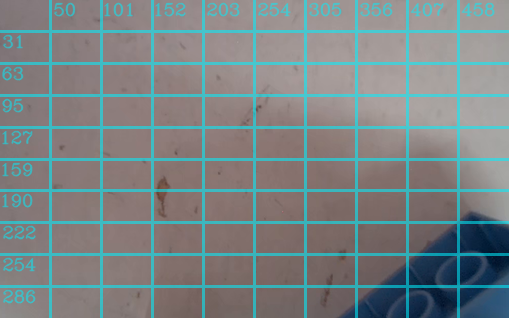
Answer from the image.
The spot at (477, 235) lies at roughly 3.5 inches from the camera.
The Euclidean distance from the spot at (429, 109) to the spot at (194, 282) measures 3.2 inches.
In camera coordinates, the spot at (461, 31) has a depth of 3.7 inches.
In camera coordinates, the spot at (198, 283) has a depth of 4.0 inches.
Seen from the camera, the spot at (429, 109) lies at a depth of 3.7 inches.
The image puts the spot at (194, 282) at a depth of 4.0 inches.
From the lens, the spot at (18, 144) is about 4.1 inches away.
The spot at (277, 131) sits 3.9 inches from the camera.
